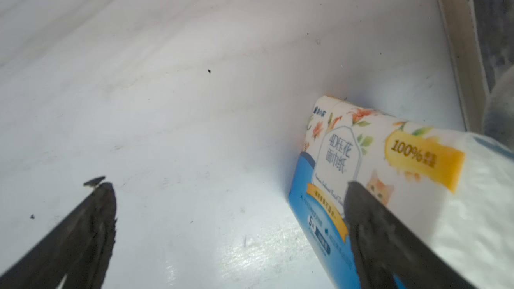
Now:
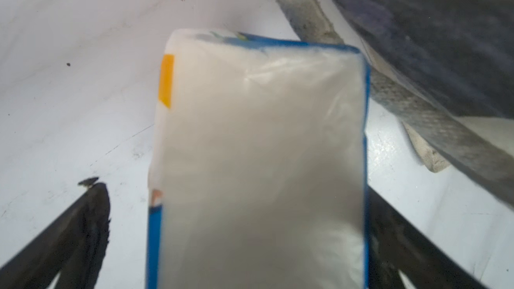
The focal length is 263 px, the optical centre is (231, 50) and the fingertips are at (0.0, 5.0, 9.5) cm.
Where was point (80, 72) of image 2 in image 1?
[217, 79]
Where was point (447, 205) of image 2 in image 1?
out of view
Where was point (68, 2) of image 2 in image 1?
[222, 16]
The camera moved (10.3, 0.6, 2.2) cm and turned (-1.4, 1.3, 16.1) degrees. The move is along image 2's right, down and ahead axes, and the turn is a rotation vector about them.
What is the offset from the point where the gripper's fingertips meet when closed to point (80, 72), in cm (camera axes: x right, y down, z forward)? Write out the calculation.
Same point in image 1: (217, 79)
Lens distortion: small
Corrected for the turn = (217, 79) rotated by (1.4, -1.3, -16.1) degrees = (219, 76)
Disparity in x = 219 - 80 = 139 px
Pixels from centre = 219 - 231 = -12 px
Depth = (focal length * move right - pixels from centre * move ahead) / disparity = (263 * 10.3 - (-12) * 2.2) / 139 = (2708.9 - (-26.4)) / 139 = 2735.3 / 139 = 19.7 cm
Right of the camera = (x - centre x) * depth / focal length = (80 - 231) * 19.7 / 263 = -11.3 cm
Down from the camera = (y - centre y) * depth / focal length = (72 - 50) * 19.7 / 263 = 1.6 cm
From the fingertips = (right, down, depth) - fingertips = (-11.3, 1.6, 19.7) - (0.0, 5.0, 9.5) = (-11.3, -3.4, 10.2) cm
Between the fingers? no
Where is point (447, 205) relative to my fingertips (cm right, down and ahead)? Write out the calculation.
Same point in image 1: out of view, so can't triangulate
Depth by eye ~ 21.5 cm
Right of the camera ~ 17.7 cm
Down from the camera ~ 11.9 cm
From the fingertips = (right, down, depth) - fingertips = (17.7, 11.9, 21.5) - (0.0, 5.0, 9.5) = (17.7, 6.9, 12.0) cm
Between the fingers? no
